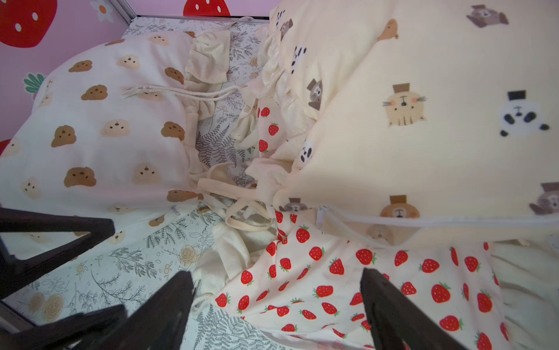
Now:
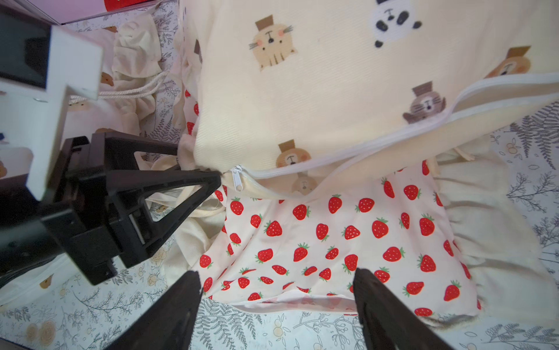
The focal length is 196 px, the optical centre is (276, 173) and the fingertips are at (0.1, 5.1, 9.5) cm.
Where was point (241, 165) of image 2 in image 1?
[332, 205]
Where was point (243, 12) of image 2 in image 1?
[383, 74]
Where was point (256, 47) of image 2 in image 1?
[389, 106]
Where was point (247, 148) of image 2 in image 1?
[357, 192]
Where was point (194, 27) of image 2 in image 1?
[318, 69]
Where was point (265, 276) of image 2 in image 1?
[309, 311]
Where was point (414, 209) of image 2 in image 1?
[473, 282]
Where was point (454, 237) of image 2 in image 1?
[505, 320]
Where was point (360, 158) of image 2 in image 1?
[455, 226]
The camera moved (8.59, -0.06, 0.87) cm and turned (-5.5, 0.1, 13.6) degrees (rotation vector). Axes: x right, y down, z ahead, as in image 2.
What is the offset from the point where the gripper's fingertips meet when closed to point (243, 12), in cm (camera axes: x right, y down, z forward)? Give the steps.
In image 1: (383, 74)
Lens distortion: small
Corrected for the turn = (383, 74) rotated by (5.5, -0.1, -13.6) degrees = (359, 25)
Shift in x = 359 - 243 = 116 px
Pixels from centre = 359 - 276 = 83 px
Depth = (focal length · move right - pixels from centre · move ahead) / shift = (196 · 8.59 - 83 · 0.87) / 116 = (1683.64 - 72.21) / 116 = 1611.43 / 116 = 13.9 cm
Right of the camera ≈ -2.3 cm
Down from the camera ≈ -10.6 cm
From the fingertips = (right, down, depth) - fingertips = (-2.3, -10.6, 13.9) - (0.1, 5.1, 9.5) = (-2.4, -15.7, 4.4) cm
Would closing now pinch that exact spot? no
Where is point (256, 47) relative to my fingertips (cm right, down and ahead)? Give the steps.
In image 1: (389, 106)
Lens distortion: small
Corrected for the turn = (389, 106) rotated by (5.5, -0.1, -13.6) degrees = (372, 58)
Shift in x = 372 - 256 = 116 px
Pixels from centre = 372 - 276 = 96 px
Depth = (focal length · move right - pixels from centre · move ahead) / shift = (196 · 8.59 - 96 · 0.87) / 116 = (1683.64 - 83.52) / 116 = 1600.12 / 116 = 13.8 cm
Right of the camera ≈ -1.4 cm
Down from the camera ≈ -8.2 cm
From the fingertips = (right, down, depth) - fingertips = (-1.4, -8.2, 13.8) - (0.1, 5.1, 9.5) = (-1.5, -13.3, 4.3) cm
Would closing now pinch that exact spot? no
